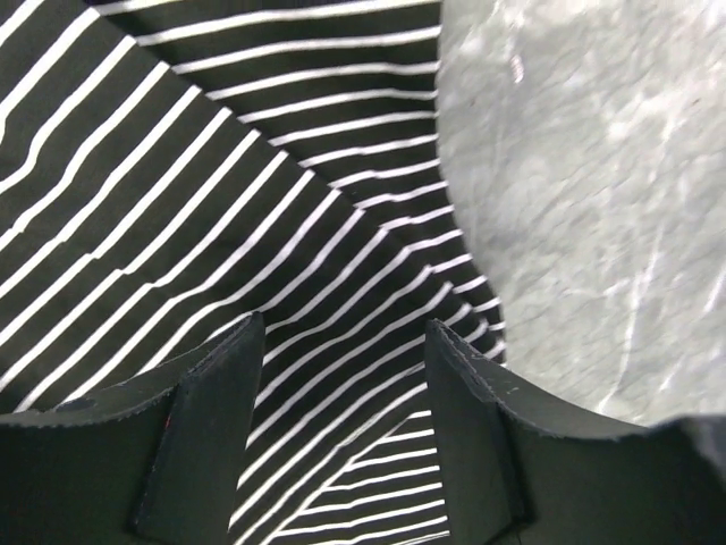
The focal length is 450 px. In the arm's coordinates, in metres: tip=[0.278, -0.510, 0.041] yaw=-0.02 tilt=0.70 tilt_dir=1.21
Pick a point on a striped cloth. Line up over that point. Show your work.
Striped cloth: at (216, 161)
Where the gripper would land: (338, 321)
Offset right in the image ≈ -0.038 m
Offset up in the image ≈ 0.054 m
Image right, in the arm's axes = (cos(yaw), sin(yaw)) = (cos(-0.02), sin(-0.02)) = (1.000, -0.020)
Image up, in the arm's axes = (-sin(yaw), cos(yaw)) = (0.020, 1.000)
Move = offset right × image right + offset up × image up = -0.038 × (1.000, -0.020) + 0.054 × (0.020, 1.000) = (-0.037, 0.055) m
Target = tip + move = (0.278, -0.510) + (-0.037, 0.055) = (0.241, -0.455) m
Distance to move = √((-0.037)² + 0.055²) = 0.066 m
Lined up to begin with (within 0.02 m)? 0.066 ≥ 0.02, so no
